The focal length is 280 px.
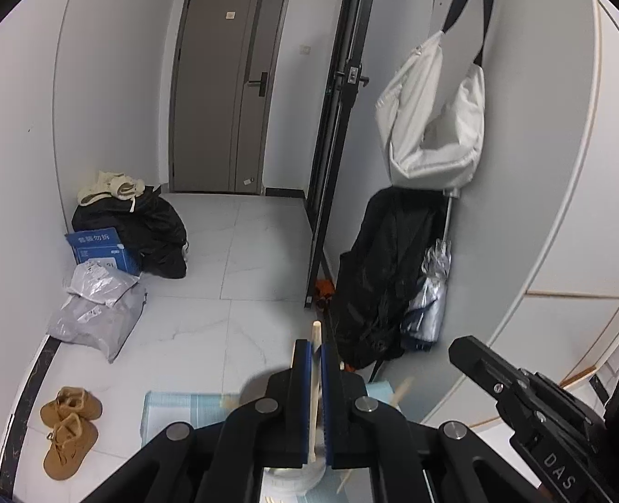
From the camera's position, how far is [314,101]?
2.135m

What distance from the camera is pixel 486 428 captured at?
0.730 metres

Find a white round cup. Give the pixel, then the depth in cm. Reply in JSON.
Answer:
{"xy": [300, 476], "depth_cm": 24.1}

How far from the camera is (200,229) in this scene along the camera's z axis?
1815mm

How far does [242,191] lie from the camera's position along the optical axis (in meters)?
2.496

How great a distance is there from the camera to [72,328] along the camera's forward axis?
79.0 centimetres

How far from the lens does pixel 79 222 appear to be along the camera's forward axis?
94.2cm

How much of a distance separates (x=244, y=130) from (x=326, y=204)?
158.4 cm

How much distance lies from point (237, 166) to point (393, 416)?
8.257 feet

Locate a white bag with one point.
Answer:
(435, 114)

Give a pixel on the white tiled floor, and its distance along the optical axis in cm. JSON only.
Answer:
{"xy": [245, 251], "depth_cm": 164.5}

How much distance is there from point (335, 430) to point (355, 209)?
3.517 feet

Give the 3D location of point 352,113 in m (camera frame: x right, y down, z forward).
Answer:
(0.175, -0.582, 1.086)

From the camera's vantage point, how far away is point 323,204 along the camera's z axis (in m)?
1.030

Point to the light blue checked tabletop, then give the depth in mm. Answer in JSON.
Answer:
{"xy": [181, 410], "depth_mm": 375}

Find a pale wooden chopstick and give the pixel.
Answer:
[315, 394]

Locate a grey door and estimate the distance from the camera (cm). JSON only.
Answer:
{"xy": [226, 85], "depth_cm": 198.0}

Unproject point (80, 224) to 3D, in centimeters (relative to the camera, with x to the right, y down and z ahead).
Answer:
(-99.9, -15.0, 94.2)

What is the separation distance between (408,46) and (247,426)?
0.915m

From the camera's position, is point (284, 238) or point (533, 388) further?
point (284, 238)

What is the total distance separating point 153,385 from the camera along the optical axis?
2.608ft

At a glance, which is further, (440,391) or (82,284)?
(82,284)
